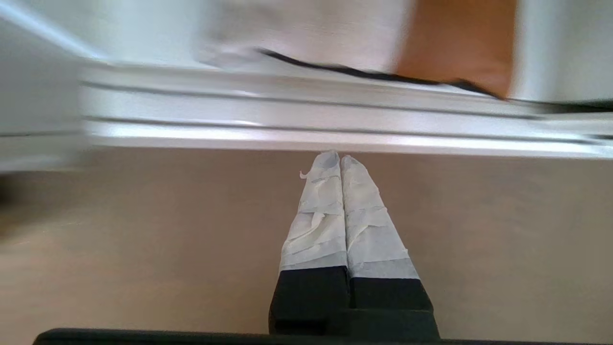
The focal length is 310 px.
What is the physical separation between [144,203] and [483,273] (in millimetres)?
769

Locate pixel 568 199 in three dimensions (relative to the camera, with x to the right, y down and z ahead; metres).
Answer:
(0.700, 0.060, 0.828)

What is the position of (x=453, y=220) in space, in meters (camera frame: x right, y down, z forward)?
(0.334, 0.098, 0.709)

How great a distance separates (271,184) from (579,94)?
58.6 centimetres

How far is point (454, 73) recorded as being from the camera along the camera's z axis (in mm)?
427

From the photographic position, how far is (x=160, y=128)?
42.9 cm

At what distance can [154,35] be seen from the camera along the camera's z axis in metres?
0.405

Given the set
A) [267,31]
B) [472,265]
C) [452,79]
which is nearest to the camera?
[267,31]

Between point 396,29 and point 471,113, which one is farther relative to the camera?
point 471,113

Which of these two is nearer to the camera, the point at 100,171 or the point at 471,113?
the point at 100,171

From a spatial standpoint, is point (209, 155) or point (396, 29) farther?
point (209, 155)

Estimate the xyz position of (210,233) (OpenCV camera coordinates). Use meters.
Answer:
(-0.167, 0.097, 0.537)

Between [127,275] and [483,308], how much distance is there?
31.64 inches

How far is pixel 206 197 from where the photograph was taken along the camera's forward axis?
0.528 m

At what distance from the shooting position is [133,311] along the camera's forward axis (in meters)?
0.511

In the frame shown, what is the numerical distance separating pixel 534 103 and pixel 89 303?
889mm

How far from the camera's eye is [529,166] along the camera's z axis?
2.497 feet

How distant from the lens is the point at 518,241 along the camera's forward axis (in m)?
0.789

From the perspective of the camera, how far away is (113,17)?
1.246 feet

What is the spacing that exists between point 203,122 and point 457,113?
1.495ft

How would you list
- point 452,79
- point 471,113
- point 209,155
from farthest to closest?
point 471,113 → point 209,155 → point 452,79

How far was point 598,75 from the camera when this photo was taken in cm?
53.7

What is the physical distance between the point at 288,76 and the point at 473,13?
0.854 ft
